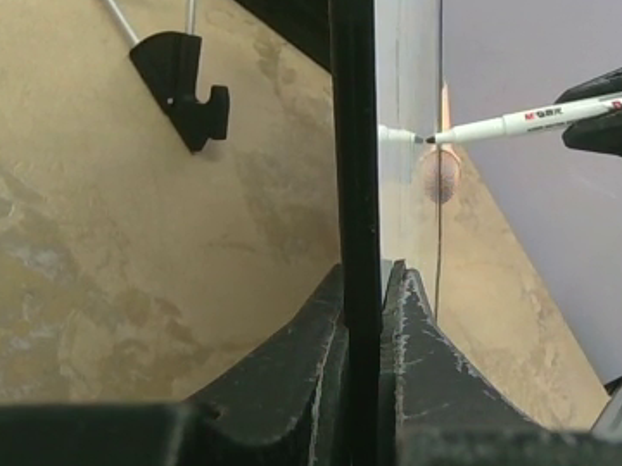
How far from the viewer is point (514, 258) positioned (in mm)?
682

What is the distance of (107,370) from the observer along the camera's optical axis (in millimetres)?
293

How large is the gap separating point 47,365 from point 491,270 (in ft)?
1.446

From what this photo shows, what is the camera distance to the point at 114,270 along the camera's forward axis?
12.65 inches

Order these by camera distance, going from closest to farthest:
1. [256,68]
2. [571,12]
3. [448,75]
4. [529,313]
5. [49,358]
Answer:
[49,358] < [256,68] < [529,313] < [571,12] < [448,75]

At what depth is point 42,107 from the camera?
339mm

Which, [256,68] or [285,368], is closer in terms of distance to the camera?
[285,368]

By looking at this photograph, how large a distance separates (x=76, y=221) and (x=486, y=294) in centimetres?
38.1

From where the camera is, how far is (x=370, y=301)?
10.7 cm

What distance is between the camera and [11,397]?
0.261m

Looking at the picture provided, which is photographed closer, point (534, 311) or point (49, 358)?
point (49, 358)

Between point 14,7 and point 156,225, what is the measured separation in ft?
0.441

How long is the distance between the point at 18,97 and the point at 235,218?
5.05 inches

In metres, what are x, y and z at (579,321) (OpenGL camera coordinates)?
(0.300, -0.101, -0.729)

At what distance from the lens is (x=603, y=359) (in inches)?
28.23

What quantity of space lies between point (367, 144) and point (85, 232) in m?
0.245

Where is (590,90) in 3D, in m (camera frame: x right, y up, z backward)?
(0.115, 0.059, -0.262)

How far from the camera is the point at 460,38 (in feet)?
2.538

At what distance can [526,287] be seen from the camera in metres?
0.666

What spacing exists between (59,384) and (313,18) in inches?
14.67

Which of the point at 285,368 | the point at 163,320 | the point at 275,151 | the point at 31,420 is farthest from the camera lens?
the point at 275,151

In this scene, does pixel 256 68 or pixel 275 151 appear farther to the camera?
pixel 256 68

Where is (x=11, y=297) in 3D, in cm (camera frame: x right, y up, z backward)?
(-11.4, -2.4, -28.1)
